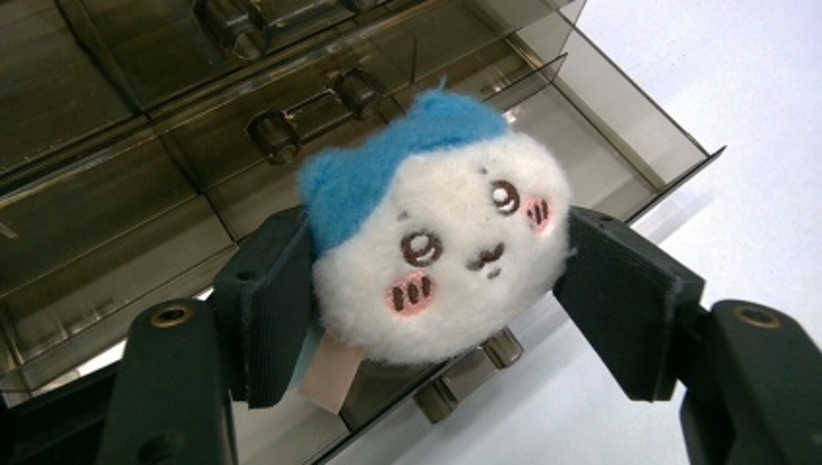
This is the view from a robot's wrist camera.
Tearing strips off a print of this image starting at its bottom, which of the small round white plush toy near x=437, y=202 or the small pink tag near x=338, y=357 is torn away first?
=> the small pink tag
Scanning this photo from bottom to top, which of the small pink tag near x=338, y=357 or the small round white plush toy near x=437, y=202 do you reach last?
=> the small round white plush toy
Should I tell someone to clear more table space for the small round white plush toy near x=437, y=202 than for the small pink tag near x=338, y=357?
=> yes
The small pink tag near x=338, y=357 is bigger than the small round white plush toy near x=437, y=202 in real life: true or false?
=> false
